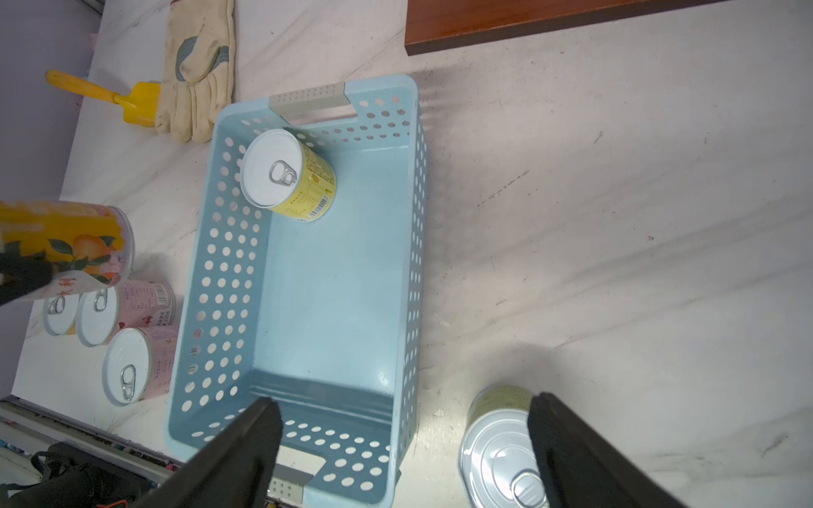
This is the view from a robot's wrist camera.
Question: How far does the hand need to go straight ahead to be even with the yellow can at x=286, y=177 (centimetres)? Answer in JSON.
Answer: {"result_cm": 20.8}

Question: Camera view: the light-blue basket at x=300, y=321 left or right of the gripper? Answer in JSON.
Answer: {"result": "left"}

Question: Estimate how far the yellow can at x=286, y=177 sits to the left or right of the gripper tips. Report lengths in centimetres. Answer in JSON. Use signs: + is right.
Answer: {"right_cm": -11.2}

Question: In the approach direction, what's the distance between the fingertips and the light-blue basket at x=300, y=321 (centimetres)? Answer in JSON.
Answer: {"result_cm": 18.2}

